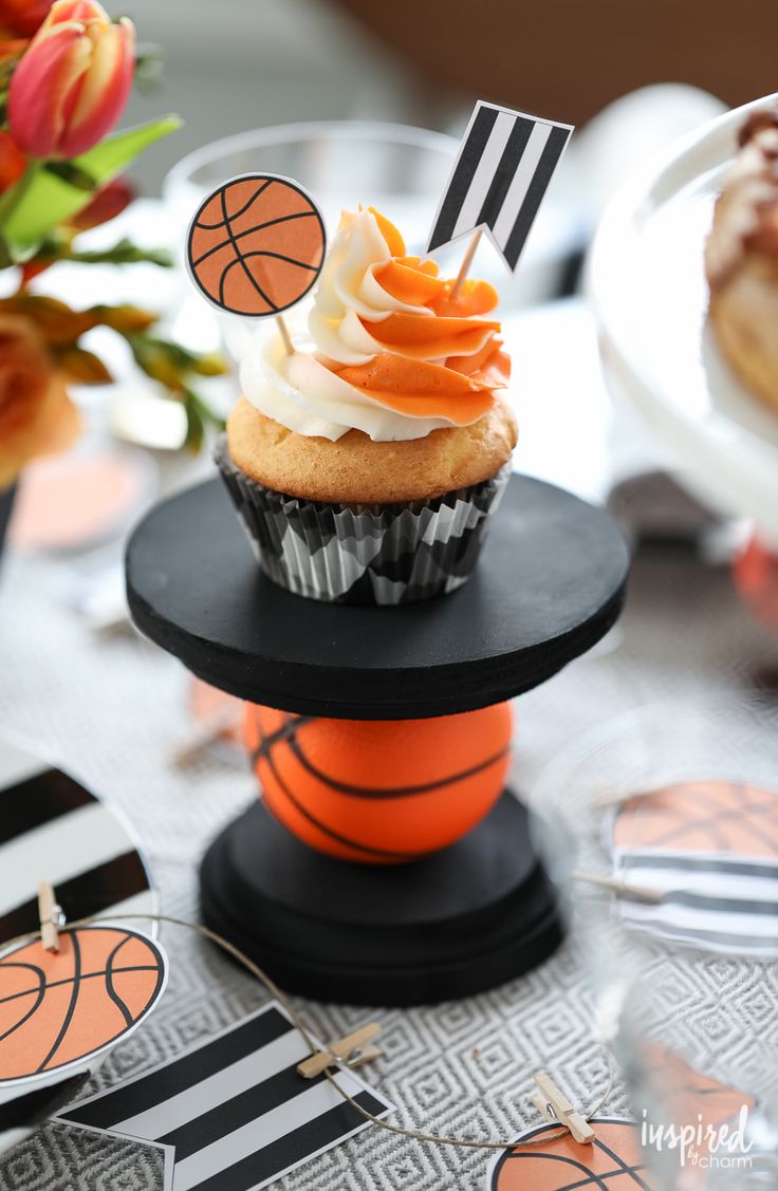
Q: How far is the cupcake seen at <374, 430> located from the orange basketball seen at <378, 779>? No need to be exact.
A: Looks like 9 cm.
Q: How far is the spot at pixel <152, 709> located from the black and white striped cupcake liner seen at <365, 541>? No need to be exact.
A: Looks like 18 cm.
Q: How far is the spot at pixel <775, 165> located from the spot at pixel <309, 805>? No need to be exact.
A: Looks like 20 cm.
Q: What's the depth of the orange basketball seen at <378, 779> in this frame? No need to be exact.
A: About 48 cm from the camera.
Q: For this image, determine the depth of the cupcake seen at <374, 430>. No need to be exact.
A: I'd estimate 45 cm.
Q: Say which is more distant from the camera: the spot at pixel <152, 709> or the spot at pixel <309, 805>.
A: The spot at pixel <152, 709> is deeper.
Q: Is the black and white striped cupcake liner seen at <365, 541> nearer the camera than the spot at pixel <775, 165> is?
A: nope
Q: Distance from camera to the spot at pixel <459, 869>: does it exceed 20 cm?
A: yep
